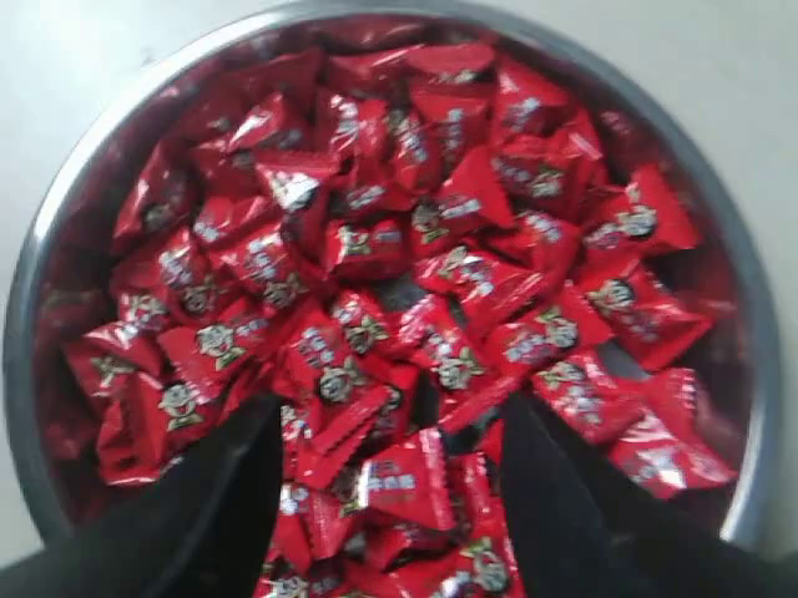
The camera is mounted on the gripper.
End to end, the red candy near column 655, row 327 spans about 4 centimetres.
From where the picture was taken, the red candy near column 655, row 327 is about 20 centimetres away.
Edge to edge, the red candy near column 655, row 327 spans 2 centimetres.
